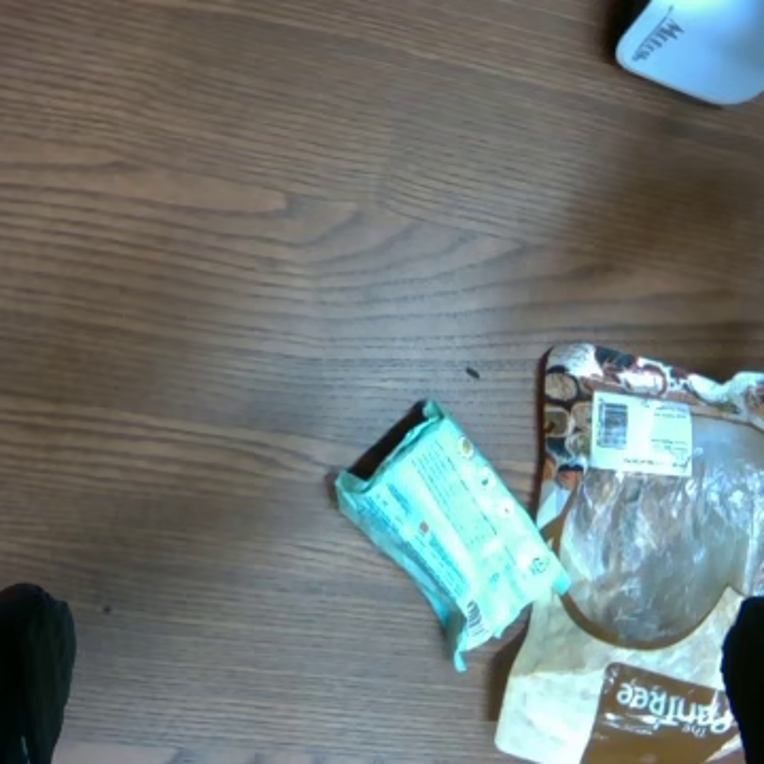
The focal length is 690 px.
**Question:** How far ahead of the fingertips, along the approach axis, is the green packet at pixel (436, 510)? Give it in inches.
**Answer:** Approx. 8.1in.

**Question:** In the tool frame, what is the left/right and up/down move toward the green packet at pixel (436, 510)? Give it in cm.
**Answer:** 2.1cm to the right, 13.3cm down.

